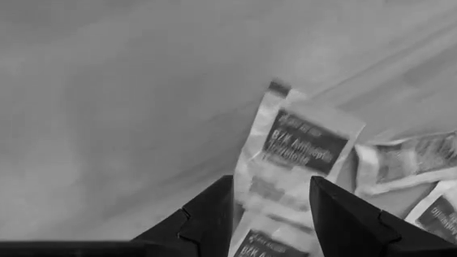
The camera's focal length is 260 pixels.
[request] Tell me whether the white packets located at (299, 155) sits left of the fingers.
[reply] No
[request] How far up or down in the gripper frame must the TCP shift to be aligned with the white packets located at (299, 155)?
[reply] 0.9 cm up
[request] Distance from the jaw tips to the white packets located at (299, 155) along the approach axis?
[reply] Approximately 1.7 cm
